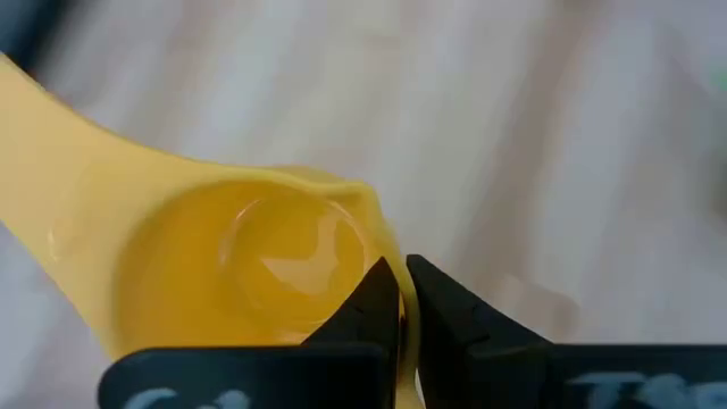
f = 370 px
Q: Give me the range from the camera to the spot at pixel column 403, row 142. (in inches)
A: ~9.6 in
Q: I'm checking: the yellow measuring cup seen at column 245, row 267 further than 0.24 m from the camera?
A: no
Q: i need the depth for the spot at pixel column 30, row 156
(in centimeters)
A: ~10.6 cm
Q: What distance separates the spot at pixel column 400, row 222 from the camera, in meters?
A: ~0.235 m
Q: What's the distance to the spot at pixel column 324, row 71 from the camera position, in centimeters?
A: ~25.5 cm
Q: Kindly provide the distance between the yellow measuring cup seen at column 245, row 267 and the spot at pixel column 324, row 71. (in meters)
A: ~0.168 m
